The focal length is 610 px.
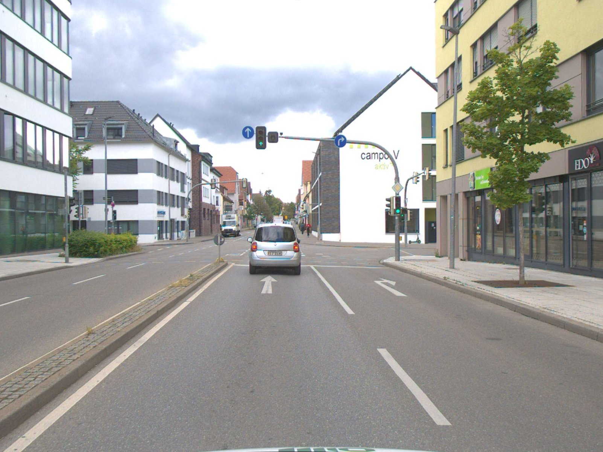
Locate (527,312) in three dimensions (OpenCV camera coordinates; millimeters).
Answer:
(4073, 1482, 11043)

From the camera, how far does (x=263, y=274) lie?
18969 mm

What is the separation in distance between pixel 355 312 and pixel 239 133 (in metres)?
19.7

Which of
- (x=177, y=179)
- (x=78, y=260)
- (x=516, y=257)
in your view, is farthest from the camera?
(x=177, y=179)

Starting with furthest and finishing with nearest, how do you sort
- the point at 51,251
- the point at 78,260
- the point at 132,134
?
the point at 132,134 → the point at 51,251 → the point at 78,260

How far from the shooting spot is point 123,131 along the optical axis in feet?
188

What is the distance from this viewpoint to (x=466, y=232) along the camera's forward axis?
29349 mm

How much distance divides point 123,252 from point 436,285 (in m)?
26.0

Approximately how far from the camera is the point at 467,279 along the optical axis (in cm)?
1658

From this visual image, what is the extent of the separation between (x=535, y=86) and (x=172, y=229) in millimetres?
56294

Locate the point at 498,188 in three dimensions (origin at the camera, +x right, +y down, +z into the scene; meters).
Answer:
(5.06, -0.91, 15.66)

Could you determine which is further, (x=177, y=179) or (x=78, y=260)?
(x=177, y=179)

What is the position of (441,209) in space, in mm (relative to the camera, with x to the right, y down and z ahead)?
(7682, -834, 33418)

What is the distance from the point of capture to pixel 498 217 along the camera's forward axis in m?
25.2

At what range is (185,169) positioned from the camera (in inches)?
2925

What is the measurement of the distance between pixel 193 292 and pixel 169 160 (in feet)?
173

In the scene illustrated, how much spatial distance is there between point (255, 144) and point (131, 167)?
103 feet

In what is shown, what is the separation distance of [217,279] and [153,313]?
23.5 feet

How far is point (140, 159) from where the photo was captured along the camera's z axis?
57.2 meters

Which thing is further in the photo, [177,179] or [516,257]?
[177,179]

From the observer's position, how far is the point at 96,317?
1010 centimetres

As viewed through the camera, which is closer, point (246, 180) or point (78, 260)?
point (78, 260)

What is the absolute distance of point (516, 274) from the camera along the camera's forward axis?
57.4 feet
